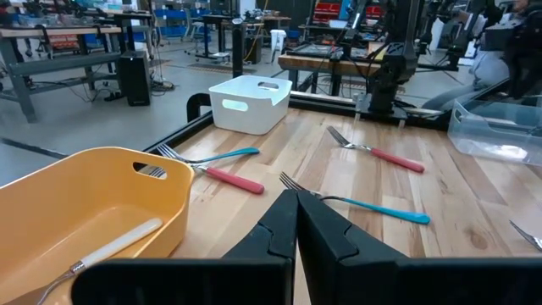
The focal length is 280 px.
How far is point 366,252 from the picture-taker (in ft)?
0.194

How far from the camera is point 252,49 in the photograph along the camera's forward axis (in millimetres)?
4523

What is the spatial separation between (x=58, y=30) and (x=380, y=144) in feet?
11.096

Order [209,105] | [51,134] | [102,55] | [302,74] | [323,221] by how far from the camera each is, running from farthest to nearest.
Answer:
1. [102,55]
2. [51,134]
3. [302,74]
4. [209,105]
5. [323,221]

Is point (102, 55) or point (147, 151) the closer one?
point (147, 151)

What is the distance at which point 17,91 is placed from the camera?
2.703 m

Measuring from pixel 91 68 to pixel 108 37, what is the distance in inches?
18.99

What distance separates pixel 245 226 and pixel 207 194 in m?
0.084

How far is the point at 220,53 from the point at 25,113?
3.043 meters

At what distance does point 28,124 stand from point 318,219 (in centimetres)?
360.4

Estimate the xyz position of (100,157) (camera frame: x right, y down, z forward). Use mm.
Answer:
(-196, 2, 309)

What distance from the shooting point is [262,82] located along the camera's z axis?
2.329 ft

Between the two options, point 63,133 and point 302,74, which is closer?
point 302,74

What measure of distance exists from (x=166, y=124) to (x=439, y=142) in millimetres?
2754

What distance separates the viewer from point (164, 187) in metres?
0.308

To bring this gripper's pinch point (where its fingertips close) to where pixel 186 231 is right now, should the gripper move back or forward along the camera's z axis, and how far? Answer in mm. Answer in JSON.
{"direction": "forward", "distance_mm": 201}

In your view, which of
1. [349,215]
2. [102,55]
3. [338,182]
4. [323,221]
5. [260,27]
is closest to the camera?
[323,221]

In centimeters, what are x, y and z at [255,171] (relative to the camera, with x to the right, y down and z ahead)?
(-2.8, 2.6, 43.9)

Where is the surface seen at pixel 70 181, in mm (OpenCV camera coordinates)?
(-216, 28, 289)

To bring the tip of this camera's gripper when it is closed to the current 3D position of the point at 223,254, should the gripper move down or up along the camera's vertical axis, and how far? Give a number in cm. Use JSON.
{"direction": "down", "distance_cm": 8.4}

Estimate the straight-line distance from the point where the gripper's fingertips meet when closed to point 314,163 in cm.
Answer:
37.3

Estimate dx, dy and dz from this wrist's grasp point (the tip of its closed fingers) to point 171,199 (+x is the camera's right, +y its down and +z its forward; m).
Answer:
(-0.125, 0.031, 0.200)

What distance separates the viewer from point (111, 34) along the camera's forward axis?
132.84 inches

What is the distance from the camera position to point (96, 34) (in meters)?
3.032

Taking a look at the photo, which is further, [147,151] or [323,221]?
[147,151]

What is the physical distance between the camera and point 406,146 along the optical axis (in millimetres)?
564

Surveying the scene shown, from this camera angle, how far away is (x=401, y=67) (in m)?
0.619
